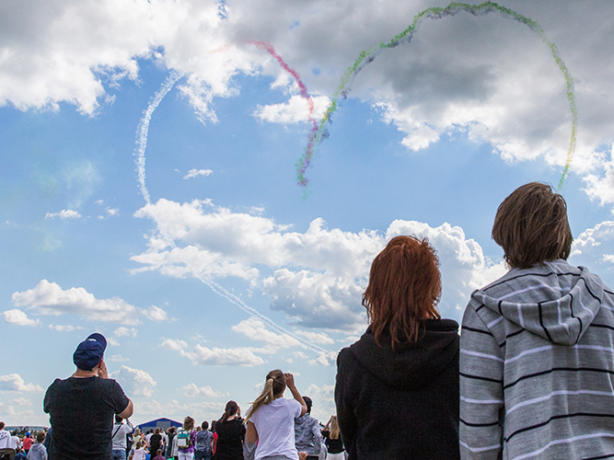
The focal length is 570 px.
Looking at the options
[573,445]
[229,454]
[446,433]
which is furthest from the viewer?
[229,454]

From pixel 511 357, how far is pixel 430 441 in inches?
24.6

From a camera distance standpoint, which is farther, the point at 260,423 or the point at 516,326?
the point at 260,423

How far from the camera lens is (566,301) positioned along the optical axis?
2.01m

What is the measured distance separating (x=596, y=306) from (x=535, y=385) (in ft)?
1.27

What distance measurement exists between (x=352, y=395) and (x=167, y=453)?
882 inches

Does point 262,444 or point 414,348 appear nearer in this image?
point 414,348

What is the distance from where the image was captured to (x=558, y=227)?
2.27 m

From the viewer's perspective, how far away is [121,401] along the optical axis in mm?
4747

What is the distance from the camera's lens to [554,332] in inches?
77.8

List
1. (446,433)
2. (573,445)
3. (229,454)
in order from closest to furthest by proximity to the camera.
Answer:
(573,445)
(446,433)
(229,454)

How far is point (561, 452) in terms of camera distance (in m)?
1.96

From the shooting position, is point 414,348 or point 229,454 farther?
point 229,454

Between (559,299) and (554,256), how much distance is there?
1.11 ft

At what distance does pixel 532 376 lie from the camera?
2035mm

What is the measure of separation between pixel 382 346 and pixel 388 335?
0.20 ft

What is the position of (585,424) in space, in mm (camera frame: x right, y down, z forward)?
(1025, 720, 2010)

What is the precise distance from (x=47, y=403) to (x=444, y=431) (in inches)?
136

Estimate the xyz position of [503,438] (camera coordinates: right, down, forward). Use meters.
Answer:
(0.75, 0.80, 2.13)

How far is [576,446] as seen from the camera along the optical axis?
1.98m

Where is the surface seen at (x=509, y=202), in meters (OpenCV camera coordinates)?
(0.87, -0.12, 2.38)

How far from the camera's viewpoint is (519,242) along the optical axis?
90.1 inches

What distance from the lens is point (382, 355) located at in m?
2.55
